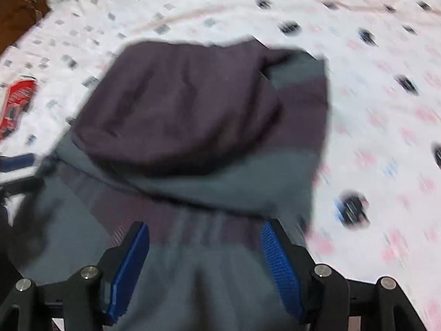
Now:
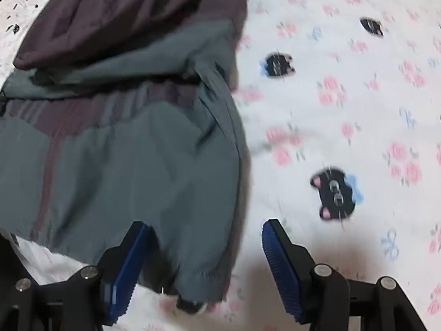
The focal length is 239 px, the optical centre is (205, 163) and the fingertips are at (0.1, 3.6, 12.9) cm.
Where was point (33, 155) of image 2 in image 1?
[88, 244]
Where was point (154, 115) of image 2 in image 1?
[230, 258]
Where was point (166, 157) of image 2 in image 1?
[237, 302]
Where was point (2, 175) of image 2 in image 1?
[49, 249]
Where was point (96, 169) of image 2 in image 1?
[161, 290]
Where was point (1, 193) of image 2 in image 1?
[46, 265]
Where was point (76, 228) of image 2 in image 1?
out of view
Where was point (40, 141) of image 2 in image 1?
[96, 232]
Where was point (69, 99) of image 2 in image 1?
[131, 194]
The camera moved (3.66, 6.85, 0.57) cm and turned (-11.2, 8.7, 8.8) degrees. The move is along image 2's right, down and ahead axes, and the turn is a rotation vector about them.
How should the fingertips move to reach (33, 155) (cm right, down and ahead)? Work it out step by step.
Same point in image 1: (88, 244)
Lens distortion: too large to triangulate
Depth by eye: about 19.4 cm
Right of the camera: about -17.1 cm
Down from the camera: about -0.8 cm
Offset = (right, down, depth) - fingertips = (-17.1, -0.8, 19.4) - (0.1, 3.6, 12.9) = (-17.2, -4.4, 6.5) cm
Would the fingertips close on that exact spot? no
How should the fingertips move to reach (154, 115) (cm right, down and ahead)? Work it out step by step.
Same point in image 1: (230, 258)
Lens distortion: small
Corrected for the turn = (230, 258) rotated by (11.2, -8.7, -8.8) degrees = (203, 205)
Shift in y = 205 - 115 = 90 px
Pixels from centre = 205 - 163 = 42 px
Depth = (focal length * move down - pixels from centre * move ahead) / shift = (239 * 6.85 - 42 * 0.57) / 90 = (1637.15 - 23.94) / 90 = 1613.21 / 90 = 17.9 cm
Right of the camera = (x - centre x) * depth / focal length = (154 - 205) * 17.9 / 239 = -3.8 cm
Down from the camera = (y - centre y) * depth / focal length = (115 - 163) * 17.9 / 239 = -3.6 cm
Offset = (right, down, depth) - fingertips = (-3.8, -3.6, 17.9) - (0.1, 3.6, 12.9) = (-3.9, -7.2, 5.0) cm
Would the fingertips close on that exact spot? no
